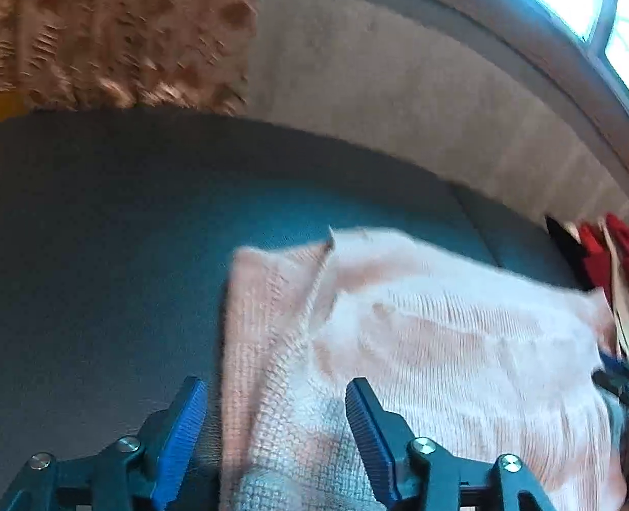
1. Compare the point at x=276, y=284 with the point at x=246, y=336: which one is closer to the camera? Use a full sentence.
Between the point at x=276, y=284 and the point at x=246, y=336, the one closer to the camera is the point at x=246, y=336.
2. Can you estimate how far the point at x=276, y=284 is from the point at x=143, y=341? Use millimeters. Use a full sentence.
The estimated distance from the point at x=276, y=284 to the point at x=143, y=341 is 83 mm.
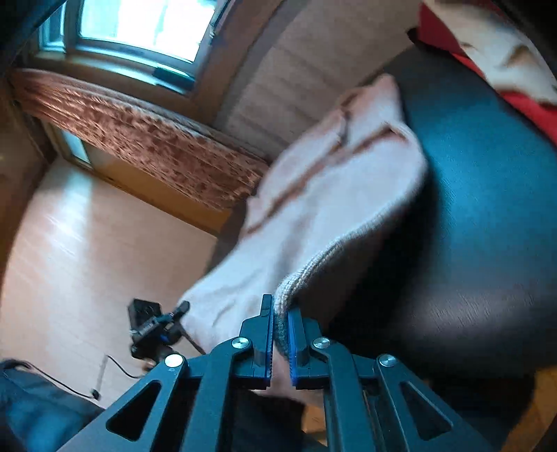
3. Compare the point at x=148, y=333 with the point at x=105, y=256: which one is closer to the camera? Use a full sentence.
Between the point at x=148, y=333 and the point at x=105, y=256, the one closer to the camera is the point at x=148, y=333.
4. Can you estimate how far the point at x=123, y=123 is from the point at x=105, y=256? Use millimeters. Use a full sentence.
The estimated distance from the point at x=123, y=123 to the point at x=105, y=256 is 1439 mm.
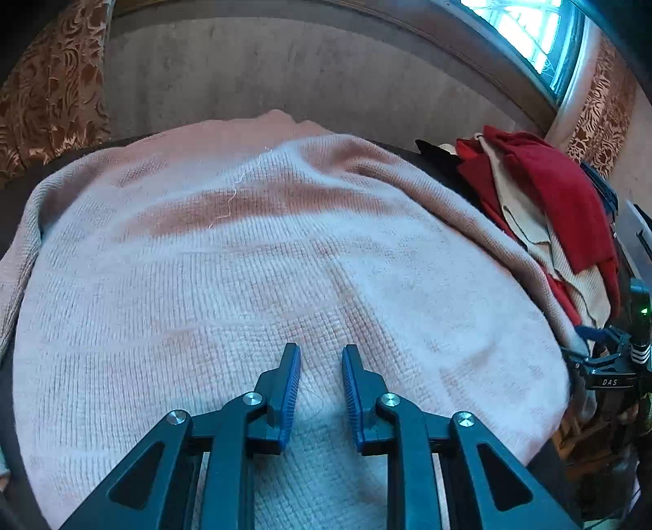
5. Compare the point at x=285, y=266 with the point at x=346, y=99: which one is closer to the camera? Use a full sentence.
Between the point at x=285, y=266 and the point at x=346, y=99, the one closer to the camera is the point at x=285, y=266.
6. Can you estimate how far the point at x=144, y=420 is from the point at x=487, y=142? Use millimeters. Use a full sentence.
The estimated distance from the point at x=144, y=420 to the point at x=487, y=142 is 671 mm.
